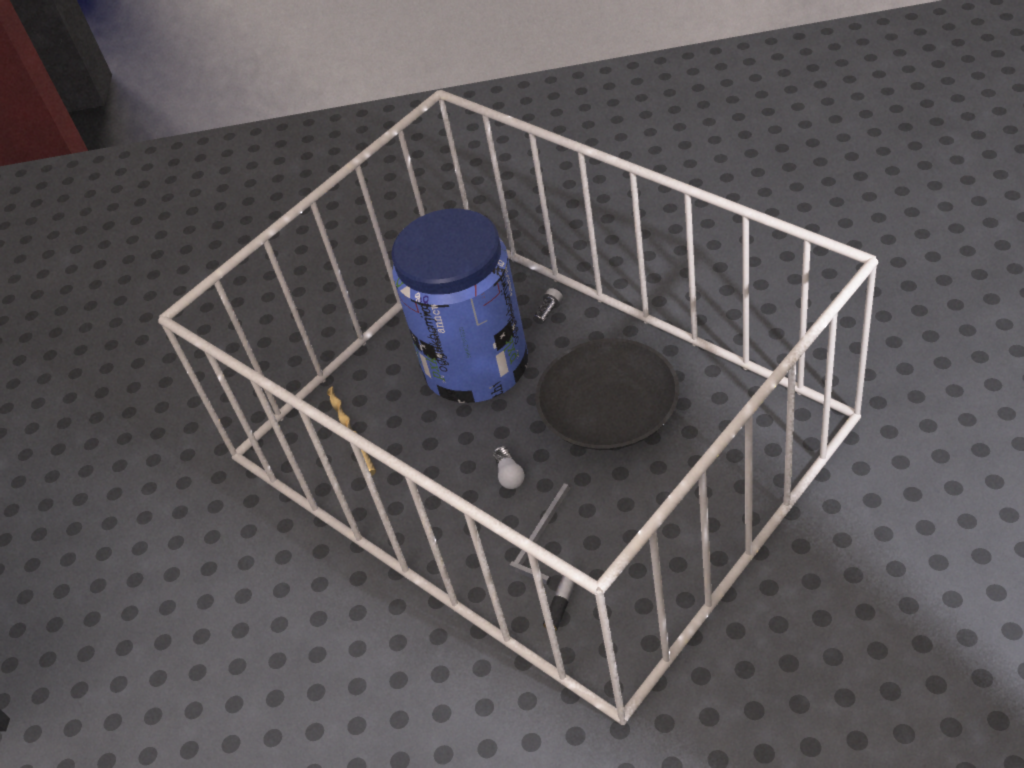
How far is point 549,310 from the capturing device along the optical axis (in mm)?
976

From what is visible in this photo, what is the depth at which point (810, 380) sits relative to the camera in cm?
89.7

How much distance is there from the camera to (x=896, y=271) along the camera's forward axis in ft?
3.139

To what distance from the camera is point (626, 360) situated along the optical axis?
91.9cm

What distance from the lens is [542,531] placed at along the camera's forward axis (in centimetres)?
83.9

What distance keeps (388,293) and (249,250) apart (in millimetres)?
202

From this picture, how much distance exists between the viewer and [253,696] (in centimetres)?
79.2

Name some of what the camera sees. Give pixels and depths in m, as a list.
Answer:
- bolt (548, 304): 0.975 m
- battery (560, 601): 0.792 m

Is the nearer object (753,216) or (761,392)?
(761,392)

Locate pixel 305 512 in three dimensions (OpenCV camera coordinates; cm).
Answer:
(-15.5, 9.6, 88.7)

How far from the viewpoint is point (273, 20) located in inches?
111.59

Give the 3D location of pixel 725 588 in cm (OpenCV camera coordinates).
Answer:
(14.1, 13.5, 78.4)

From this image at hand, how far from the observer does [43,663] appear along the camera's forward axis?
32.83 inches

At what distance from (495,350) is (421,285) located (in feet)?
0.282

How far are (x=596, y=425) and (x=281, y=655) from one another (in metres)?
0.283

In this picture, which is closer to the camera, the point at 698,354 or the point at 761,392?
the point at 761,392

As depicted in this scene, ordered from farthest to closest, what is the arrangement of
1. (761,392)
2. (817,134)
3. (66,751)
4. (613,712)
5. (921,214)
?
(817,134)
(921,214)
(66,751)
(613,712)
(761,392)

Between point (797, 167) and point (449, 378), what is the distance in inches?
15.24
